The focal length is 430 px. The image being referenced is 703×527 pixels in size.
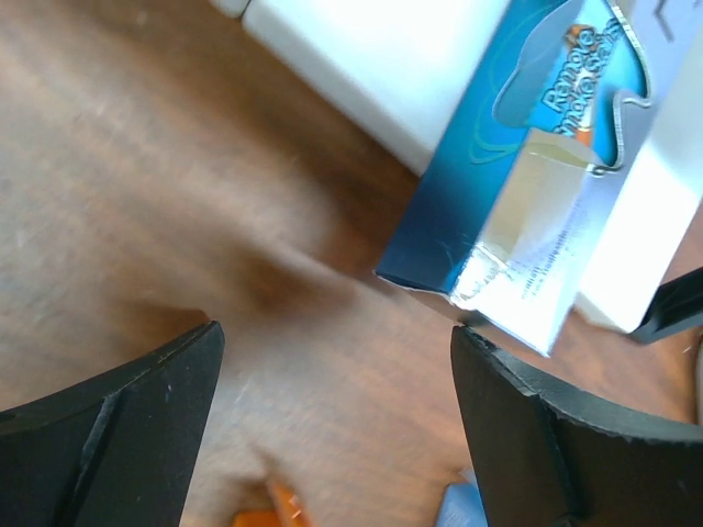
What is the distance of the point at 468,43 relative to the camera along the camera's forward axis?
0.509 feet

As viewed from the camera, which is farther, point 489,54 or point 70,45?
point 489,54

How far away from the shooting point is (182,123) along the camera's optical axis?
0.144 metres

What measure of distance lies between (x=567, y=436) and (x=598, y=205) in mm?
85

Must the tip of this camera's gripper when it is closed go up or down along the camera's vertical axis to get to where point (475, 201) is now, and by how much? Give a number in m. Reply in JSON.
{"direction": "up", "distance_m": 0.044}

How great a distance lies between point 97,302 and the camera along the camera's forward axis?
0.142 m

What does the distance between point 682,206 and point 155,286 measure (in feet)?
0.834

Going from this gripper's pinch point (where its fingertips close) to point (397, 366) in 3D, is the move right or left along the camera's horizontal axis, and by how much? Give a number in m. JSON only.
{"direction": "right", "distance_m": 0.026}

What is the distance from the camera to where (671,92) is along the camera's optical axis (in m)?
0.205

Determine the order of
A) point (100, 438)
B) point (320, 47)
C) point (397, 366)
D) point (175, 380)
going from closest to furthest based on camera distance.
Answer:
point (100, 438)
point (175, 380)
point (320, 47)
point (397, 366)

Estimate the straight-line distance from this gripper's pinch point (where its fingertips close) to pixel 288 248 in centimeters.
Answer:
4.1

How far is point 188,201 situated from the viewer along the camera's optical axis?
149 mm

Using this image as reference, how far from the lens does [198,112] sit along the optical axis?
0.146 metres

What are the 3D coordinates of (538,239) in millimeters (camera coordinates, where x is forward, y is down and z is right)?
(124, -8, 52)

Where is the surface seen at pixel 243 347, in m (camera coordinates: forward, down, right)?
(0.165, 0.031, -0.044)

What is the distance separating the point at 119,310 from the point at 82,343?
1.5 cm

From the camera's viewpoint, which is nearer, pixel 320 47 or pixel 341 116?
pixel 320 47

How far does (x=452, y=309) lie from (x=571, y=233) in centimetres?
4.3

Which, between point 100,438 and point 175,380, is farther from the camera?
point 175,380

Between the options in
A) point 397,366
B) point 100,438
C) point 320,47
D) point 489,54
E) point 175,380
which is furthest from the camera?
point 397,366

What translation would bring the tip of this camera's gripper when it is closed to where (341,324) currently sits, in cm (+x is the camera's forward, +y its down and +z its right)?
(3.3, 0.0, 0.1)

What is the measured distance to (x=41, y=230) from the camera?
133 millimetres

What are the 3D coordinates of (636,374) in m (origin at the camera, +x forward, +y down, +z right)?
(0.274, 0.070, 0.180)

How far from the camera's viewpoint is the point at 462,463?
0.730ft

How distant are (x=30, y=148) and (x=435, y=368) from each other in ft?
0.584

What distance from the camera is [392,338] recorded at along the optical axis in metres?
0.193

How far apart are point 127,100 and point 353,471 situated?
174mm
